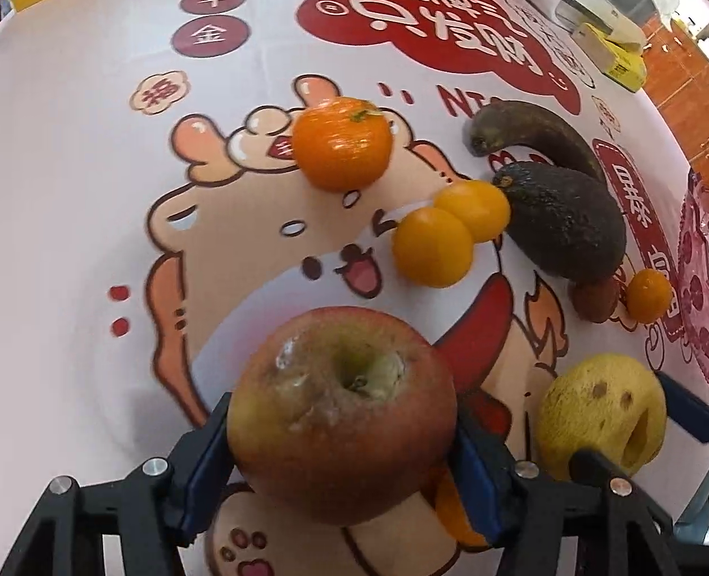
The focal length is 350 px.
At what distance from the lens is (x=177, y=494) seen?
0.062 meters

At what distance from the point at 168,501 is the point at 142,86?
0.209m

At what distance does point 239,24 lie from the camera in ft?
0.613

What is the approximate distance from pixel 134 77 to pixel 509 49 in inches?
13.49

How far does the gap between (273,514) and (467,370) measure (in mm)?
103

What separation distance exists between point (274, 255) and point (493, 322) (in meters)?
0.107

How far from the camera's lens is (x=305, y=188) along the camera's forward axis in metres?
0.155

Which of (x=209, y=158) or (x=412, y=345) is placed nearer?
(x=412, y=345)

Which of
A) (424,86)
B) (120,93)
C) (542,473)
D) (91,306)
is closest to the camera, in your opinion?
(542,473)

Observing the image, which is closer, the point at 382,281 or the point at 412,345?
the point at 412,345

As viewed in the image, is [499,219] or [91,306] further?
[499,219]

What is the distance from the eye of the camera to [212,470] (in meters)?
0.076

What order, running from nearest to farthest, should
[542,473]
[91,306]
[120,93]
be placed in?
[542,473], [91,306], [120,93]

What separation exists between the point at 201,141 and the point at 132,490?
0.152 m

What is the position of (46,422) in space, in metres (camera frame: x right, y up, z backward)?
(-0.127, -0.053, -0.093)

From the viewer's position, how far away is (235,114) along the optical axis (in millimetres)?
159

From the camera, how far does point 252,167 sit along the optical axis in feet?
0.497

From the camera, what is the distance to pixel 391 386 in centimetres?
8.2

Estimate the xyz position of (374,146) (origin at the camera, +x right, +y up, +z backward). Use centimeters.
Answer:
(0.9, 5.8, -13.5)

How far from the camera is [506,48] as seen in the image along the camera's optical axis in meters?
0.275

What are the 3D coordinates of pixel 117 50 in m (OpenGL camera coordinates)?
(-0.160, 0.170, -0.157)

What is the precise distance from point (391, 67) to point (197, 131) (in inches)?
5.44

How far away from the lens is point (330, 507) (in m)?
0.075
